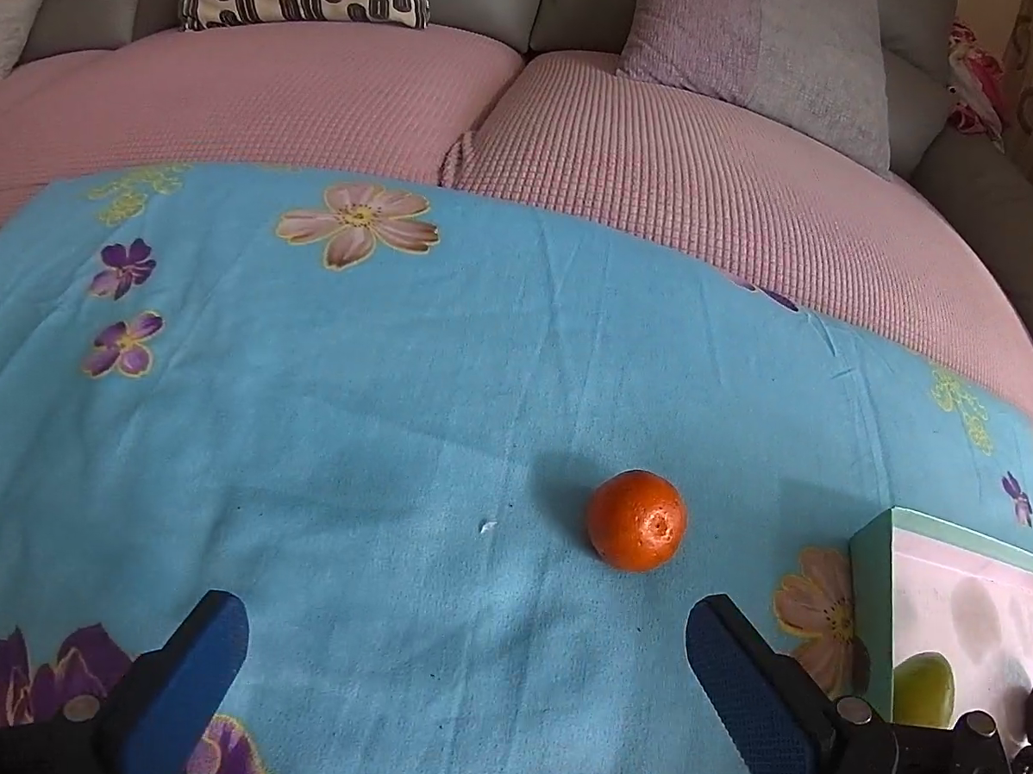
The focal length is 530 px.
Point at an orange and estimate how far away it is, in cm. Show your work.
Pixel: (637, 515)
Opposite edges: (591, 543), (680, 498)
Size in the image = √((680 - 591)² + (543 - 498)²) = 100 px
Real size ≈ 3.4 cm
Depth = focal length × real size / size in the image = 530 × 3.4 / 100 = 18.0 cm
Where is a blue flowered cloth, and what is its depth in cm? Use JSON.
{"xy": [346, 402], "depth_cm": 20.5}
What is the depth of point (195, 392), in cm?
20.0
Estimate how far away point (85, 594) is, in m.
0.148
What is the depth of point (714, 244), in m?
0.329
